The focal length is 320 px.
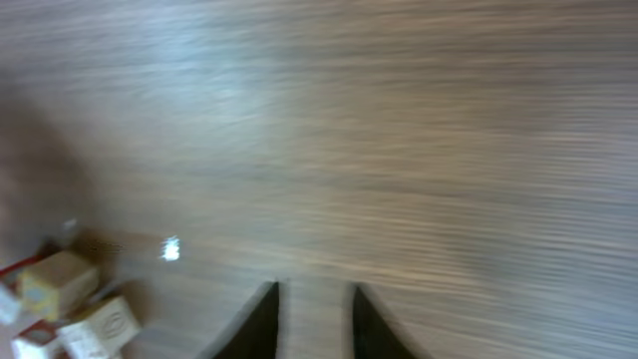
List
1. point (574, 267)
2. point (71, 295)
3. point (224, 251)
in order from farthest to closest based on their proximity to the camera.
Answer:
1. point (71, 295)
2. point (224, 251)
3. point (574, 267)

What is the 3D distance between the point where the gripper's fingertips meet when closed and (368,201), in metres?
0.074

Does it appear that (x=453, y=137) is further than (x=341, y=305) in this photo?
No

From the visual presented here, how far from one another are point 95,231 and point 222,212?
105 millimetres

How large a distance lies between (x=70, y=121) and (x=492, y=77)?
23.7cm

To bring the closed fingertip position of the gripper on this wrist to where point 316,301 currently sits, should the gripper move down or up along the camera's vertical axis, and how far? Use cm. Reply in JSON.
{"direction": "down", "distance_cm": 3.5}

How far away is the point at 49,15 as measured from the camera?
0.184 m

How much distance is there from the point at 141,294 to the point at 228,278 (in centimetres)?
7.6

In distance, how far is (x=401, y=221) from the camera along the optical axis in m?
0.158

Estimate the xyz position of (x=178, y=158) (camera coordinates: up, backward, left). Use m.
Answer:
(0.012, -0.185, 0.078)

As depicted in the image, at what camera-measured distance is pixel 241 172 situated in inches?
6.91

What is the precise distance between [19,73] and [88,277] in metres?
0.140

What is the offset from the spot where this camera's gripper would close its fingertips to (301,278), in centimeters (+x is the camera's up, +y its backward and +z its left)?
(-2.2, -8.8, 0.8)

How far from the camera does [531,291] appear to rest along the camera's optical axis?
0.488ft

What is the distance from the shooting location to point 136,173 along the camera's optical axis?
19.7 cm

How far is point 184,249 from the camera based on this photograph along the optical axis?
0.201 meters

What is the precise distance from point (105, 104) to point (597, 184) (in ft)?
0.824

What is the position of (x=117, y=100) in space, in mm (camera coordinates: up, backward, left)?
(46, -186, 115)

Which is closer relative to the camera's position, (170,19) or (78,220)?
(170,19)

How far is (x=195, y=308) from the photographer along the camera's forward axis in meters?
0.212

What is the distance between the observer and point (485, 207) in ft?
0.476

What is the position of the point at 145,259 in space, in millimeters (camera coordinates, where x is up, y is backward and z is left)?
(-54, -213, 113)

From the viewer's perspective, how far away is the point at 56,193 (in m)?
0.221

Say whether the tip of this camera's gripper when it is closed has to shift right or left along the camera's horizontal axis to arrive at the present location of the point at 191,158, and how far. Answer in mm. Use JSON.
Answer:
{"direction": "left", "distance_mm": 70}

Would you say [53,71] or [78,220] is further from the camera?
[78,220]

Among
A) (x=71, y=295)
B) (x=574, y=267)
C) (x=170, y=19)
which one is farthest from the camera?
(x=71, y=295)

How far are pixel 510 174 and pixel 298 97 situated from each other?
0.332ft
